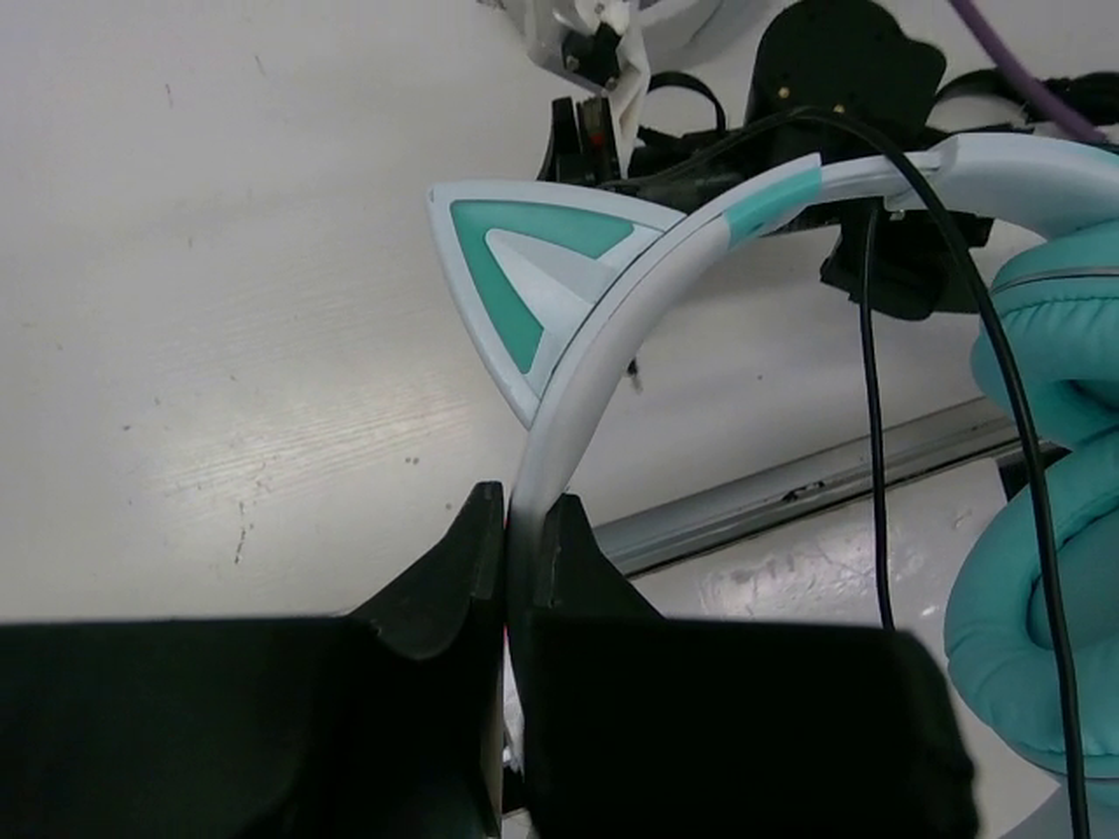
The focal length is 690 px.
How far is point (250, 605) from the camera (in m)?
0.458
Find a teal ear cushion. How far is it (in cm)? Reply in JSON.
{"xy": [1004, 673], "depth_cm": 16.7}
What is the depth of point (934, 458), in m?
0.519
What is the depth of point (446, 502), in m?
0.476
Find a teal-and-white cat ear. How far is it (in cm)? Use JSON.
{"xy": [530, 252], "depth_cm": 13.5}
